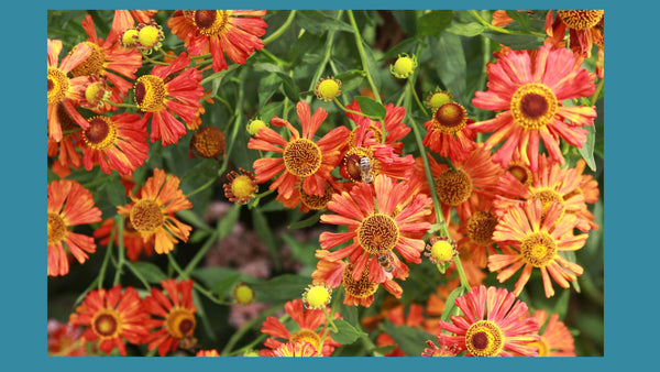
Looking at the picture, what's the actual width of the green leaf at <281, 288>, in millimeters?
Approximately 15 mm.
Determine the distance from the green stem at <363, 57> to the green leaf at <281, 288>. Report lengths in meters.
0.138 m
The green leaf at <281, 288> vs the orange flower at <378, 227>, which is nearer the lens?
The orange flower is closest.
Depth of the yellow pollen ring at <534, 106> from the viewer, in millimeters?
Close to 444 mm.
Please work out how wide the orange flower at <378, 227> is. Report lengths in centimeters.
Best guess: 5.5 cm.
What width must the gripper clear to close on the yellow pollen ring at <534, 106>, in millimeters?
Just about 21 mm.
